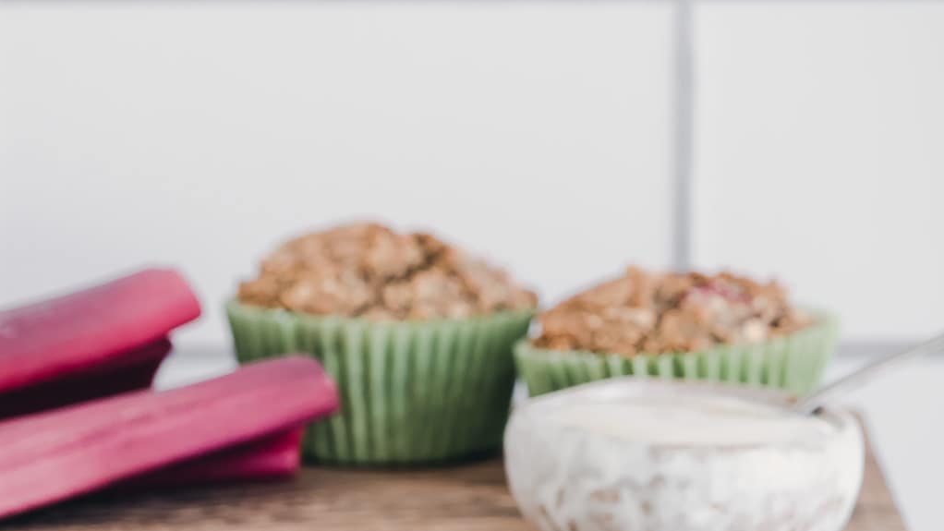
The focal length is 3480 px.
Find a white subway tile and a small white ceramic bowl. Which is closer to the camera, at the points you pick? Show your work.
White subway tile: pixel (322, 136), depth ~ 108.8 cm
Small white ceramic bowl: pixel (682, 478), depth ~ 79.2 cm
Compare the depths: 79.2 < 108.8
Answer: small white ceramic bowl
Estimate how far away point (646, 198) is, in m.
1.09
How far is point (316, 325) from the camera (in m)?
0.94
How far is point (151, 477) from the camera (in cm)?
91.5
